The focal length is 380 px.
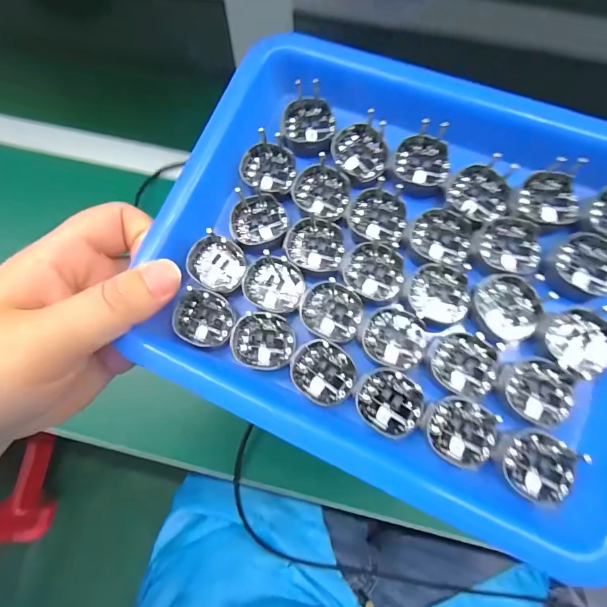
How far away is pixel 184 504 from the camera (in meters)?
0.445

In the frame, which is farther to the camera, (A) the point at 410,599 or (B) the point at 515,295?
(A) the point at 410,599

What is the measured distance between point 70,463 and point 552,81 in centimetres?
135.2

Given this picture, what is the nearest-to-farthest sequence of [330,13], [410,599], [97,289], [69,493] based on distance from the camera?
[97,289], [410,599], [330,13], [69,493]

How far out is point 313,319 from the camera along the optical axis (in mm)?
173

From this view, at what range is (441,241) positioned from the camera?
176 millimetres

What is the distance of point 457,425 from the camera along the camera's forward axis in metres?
0.155

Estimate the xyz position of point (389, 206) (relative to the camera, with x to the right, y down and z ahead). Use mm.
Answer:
(41, -46, 181)

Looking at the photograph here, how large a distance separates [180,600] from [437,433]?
0.349 metres

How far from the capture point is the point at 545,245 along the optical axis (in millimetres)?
169

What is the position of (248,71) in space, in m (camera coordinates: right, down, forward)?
(-0.027, -0.113, 0.186)

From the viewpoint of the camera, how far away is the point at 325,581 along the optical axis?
0.379 m

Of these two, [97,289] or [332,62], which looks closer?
[97,289]

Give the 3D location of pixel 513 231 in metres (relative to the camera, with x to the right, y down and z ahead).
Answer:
(0.094, -0.033, 0.171)

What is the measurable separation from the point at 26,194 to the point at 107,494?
73.9 cm

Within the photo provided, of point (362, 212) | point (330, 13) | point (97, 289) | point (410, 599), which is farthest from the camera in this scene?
point (330, 13)

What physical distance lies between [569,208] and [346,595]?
0.396 m

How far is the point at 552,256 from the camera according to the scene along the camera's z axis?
16.8cm

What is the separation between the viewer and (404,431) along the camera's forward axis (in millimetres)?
157

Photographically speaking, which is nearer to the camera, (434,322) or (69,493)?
(434,322)

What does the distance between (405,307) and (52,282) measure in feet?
0.498

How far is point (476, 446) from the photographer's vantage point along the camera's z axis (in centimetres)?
15.2
